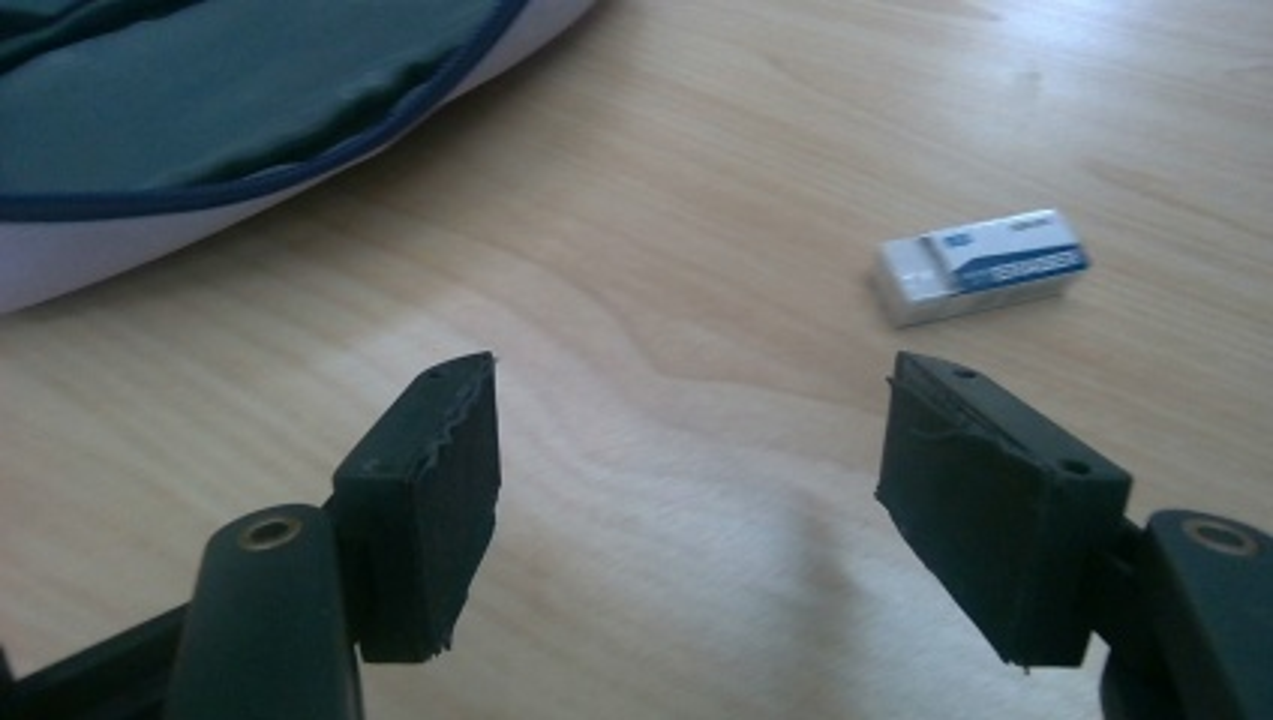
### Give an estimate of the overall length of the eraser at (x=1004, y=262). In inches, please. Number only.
1.8

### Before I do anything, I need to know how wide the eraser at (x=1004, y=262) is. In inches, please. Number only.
0.7

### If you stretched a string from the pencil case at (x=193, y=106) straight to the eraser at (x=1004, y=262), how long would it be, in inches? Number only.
8.4

